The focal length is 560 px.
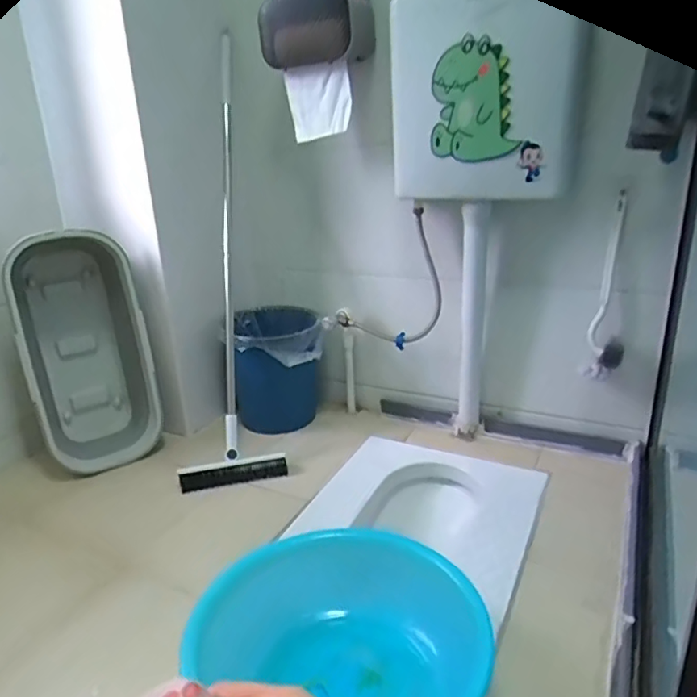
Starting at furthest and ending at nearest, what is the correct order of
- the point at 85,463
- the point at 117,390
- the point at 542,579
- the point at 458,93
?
the point at 117,390, the point at 85,463, the point at 458,93, the point at 542,579

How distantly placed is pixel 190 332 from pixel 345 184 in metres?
0.50

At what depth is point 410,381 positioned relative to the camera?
141.3 cm

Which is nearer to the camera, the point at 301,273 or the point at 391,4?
the point at 391,4

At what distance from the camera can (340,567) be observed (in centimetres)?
83.3

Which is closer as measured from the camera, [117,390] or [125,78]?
[125,78]

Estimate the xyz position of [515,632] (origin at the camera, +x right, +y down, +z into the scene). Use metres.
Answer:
(0.247, 0.420, 0.834)

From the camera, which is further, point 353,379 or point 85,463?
point 353,379

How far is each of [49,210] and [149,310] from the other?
1.175 feet

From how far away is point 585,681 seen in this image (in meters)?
0.79

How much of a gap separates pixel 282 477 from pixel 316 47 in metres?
0.88

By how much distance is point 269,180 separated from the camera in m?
1.39

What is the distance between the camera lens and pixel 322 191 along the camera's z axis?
1.33 metres

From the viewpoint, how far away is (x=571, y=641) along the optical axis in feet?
2.67

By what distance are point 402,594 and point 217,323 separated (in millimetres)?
764

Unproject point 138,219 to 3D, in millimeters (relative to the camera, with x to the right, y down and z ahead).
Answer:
(-467, -288, 1251)

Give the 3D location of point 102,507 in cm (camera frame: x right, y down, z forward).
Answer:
(-50.4, 32.7, 115.4)

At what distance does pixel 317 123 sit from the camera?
3.900 feet

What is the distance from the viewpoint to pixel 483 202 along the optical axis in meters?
1.14

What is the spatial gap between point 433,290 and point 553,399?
1.244 feet

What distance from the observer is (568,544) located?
3.013 feet

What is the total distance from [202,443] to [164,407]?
0.13 m

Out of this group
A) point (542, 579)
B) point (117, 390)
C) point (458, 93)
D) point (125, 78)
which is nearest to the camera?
point (542, 579)
